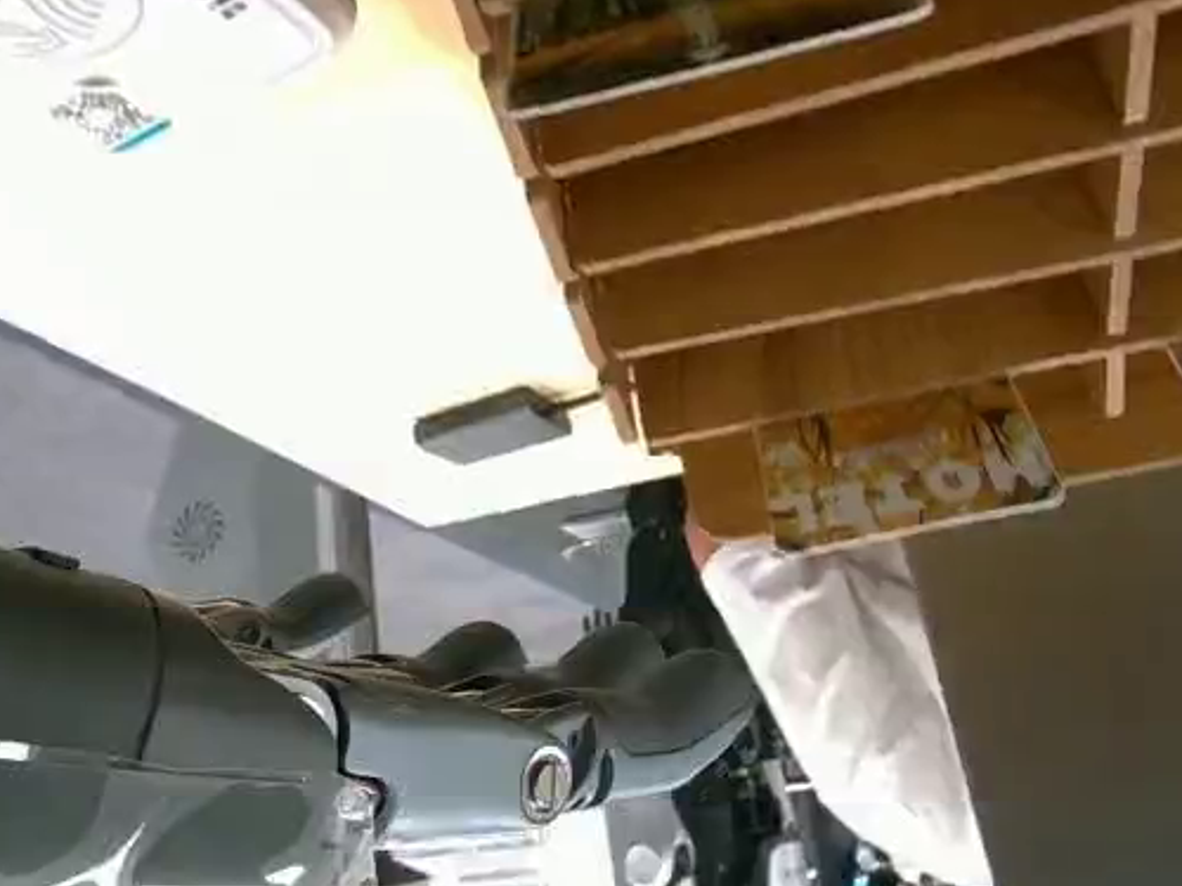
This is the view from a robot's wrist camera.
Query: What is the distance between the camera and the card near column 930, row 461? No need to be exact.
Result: 8 in
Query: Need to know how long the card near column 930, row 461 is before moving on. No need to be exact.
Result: 2 in
